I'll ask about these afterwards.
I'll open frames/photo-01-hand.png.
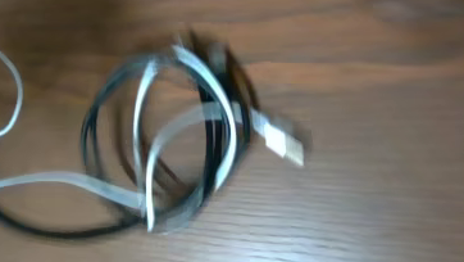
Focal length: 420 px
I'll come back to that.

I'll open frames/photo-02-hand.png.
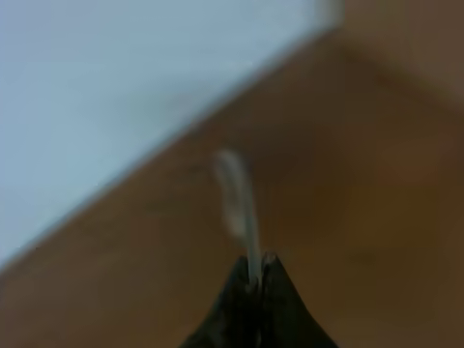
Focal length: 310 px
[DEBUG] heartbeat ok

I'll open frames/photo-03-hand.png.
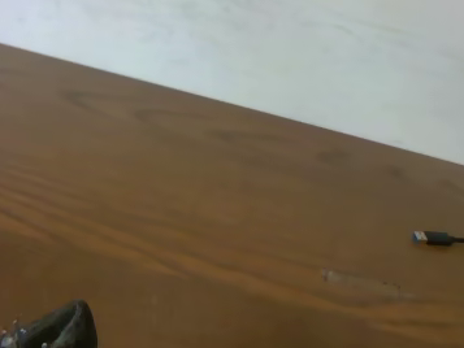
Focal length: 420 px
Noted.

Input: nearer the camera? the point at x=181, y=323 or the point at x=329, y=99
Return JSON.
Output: {"value": "point at x=181, y=323"}
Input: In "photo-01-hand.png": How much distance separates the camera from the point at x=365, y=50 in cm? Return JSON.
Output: {"value_cm": 24.5}
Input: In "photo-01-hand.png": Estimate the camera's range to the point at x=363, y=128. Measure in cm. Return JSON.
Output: {"value_cm": 24.4}
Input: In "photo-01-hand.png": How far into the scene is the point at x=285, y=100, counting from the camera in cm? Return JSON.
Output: {"value_cm": 26.0}
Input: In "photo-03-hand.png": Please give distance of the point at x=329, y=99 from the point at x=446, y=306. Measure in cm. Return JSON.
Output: {"value_cm": 34.3}
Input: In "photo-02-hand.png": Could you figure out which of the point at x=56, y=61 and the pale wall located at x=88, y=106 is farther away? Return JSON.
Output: {"value": "pale wall located at x=88, y=106"}
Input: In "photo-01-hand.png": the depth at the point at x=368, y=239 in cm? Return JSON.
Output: {"value_cm": 24.2}
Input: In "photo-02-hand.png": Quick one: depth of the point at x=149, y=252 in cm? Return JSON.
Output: {"value_cm": 47.6}
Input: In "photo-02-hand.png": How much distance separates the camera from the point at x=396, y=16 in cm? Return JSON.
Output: {"value_cm": 45.6}
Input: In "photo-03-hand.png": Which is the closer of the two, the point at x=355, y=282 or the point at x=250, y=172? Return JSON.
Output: {"value": "point at x=355, y=282"}
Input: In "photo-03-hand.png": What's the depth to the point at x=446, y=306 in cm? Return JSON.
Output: {"value_cm": 33.1}
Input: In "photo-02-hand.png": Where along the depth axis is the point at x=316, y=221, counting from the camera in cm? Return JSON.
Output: {"value_cm": 43.1}
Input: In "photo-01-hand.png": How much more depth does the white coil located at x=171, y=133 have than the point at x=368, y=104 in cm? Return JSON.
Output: {"value_cm": 4.4}
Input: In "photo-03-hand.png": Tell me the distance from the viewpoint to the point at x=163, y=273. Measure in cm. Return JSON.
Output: {"value_cm": 33.0}
